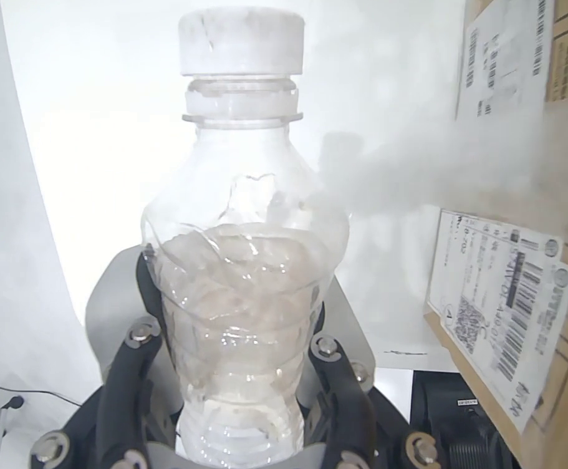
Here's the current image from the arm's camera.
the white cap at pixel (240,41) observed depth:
76 millimetres
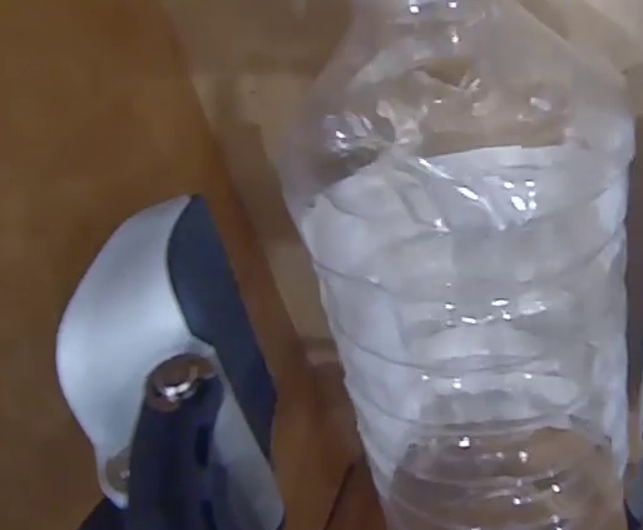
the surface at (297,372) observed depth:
196 millimetres
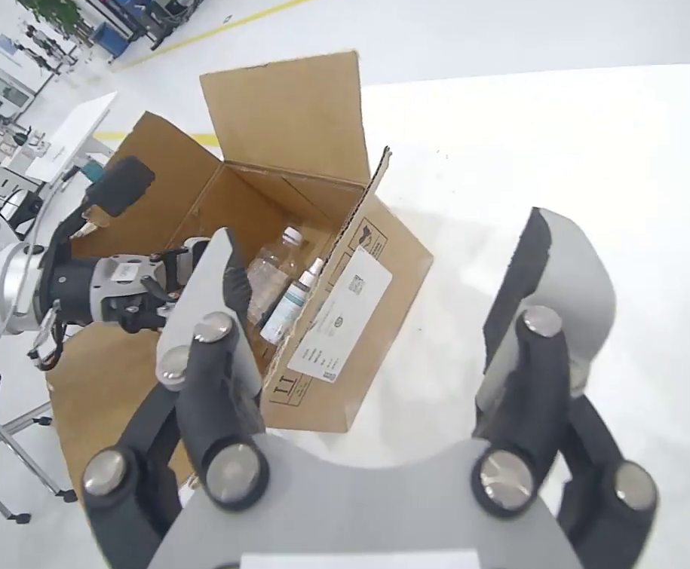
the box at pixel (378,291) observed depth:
391 millimetres
